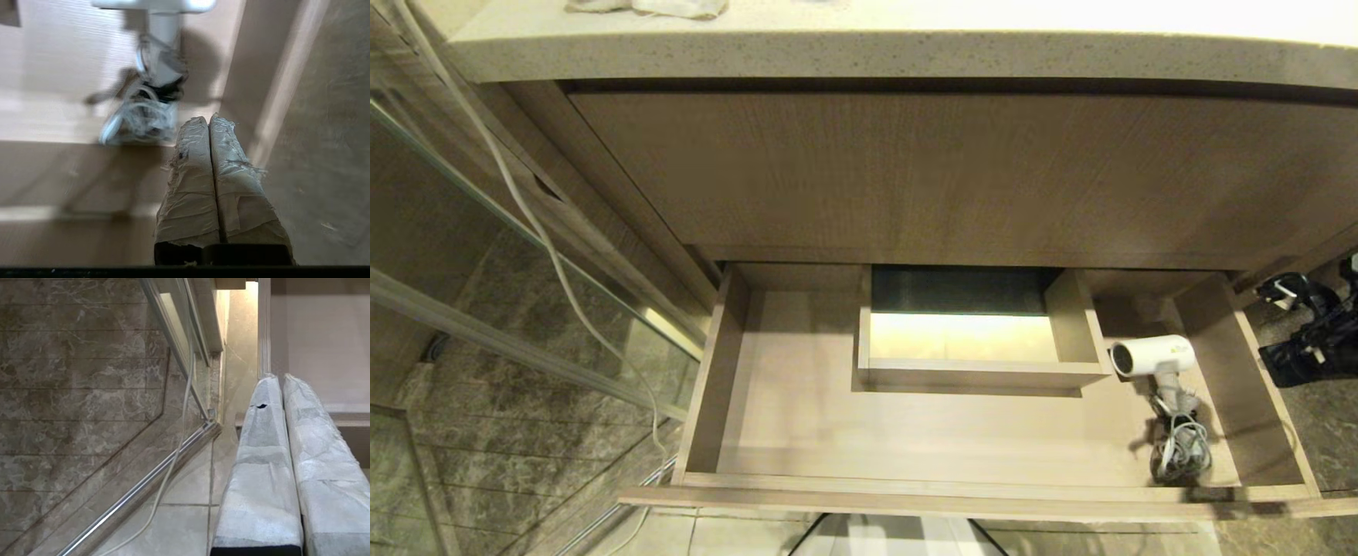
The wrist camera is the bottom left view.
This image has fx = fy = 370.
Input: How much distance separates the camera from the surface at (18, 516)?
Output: Approximately 73.6cm.
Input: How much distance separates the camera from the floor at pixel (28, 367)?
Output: Approximately 84.4cm.
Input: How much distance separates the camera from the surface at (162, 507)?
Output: Approximately 71.3cm.
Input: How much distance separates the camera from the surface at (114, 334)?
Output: Approximately 84.3cm.
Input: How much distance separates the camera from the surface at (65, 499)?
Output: Approximately 72.9cm.
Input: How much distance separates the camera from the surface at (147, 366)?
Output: Approximately 80.7cm.
